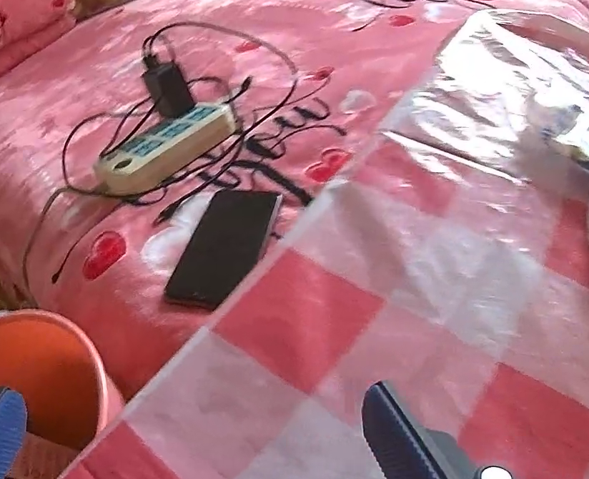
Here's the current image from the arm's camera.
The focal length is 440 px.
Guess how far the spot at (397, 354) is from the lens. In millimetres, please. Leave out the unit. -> 170
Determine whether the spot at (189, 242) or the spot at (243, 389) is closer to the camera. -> spot at (243, 389)
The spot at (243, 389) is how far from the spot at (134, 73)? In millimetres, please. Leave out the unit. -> 762
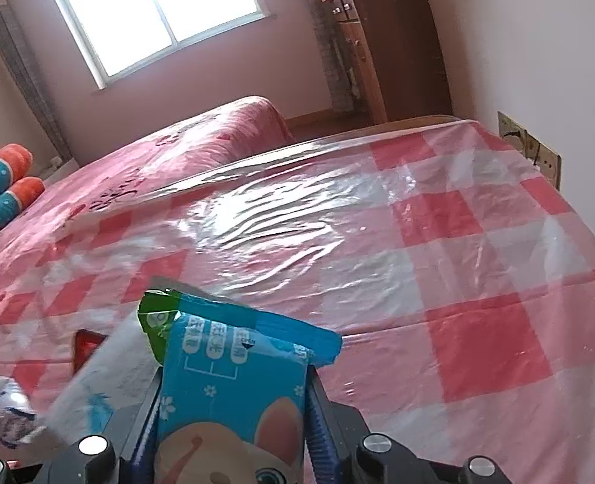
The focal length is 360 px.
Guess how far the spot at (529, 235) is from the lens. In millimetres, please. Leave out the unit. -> 199
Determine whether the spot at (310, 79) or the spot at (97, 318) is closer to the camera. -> spot at (97, 318)
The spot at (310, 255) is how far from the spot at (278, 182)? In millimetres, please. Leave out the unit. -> 124
